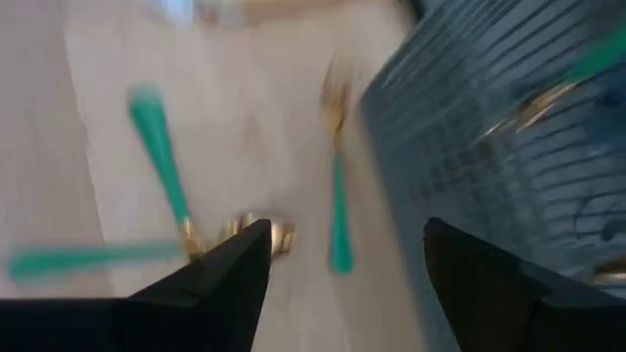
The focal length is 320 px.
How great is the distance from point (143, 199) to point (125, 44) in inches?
4.77

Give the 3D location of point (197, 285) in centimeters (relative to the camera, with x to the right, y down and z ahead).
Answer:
(-2.3, 2.1, 6.1)

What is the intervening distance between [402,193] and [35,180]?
250 millimetres

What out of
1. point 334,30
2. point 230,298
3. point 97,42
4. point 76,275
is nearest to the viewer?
point 230,298

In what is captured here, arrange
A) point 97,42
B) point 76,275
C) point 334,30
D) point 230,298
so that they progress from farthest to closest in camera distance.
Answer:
point 334,30 → point 97,42 → point 76,275 → point 230,298

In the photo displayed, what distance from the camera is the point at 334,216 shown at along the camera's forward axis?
257 mm

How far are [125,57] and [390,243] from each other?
0.836ft

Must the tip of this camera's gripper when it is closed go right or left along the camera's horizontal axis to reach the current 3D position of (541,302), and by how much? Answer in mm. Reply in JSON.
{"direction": "right", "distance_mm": 31}

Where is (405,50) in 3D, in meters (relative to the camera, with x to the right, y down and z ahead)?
(0.061, -0.086, 0.211)

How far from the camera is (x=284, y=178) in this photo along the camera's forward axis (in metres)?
0.253

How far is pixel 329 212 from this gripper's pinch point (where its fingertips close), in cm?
14.8

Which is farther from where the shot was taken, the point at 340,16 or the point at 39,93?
the point at 340,16

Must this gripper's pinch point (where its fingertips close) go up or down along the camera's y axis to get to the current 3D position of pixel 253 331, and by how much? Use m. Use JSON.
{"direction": "down", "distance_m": 0.023}

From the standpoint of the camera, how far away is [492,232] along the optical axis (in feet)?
0.558

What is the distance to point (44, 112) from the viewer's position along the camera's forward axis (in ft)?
0.694

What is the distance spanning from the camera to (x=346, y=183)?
268mm

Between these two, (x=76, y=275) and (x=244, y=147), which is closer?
(x=76, y=275)

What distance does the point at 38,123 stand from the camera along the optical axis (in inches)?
8.23

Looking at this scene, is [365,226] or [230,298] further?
[365,226]

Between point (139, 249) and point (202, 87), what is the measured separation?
0.130 m

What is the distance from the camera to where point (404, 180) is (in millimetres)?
235

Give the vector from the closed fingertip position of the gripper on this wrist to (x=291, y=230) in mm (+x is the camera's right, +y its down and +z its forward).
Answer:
(-28, 21, 134)

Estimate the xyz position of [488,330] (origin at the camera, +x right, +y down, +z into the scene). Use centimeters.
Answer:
(3.8, 3.4, 6.9)

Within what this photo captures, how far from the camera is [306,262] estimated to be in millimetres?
241

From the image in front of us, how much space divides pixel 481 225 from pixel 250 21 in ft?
0.803

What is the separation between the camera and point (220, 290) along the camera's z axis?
61mm

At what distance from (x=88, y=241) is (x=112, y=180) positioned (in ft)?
0.137
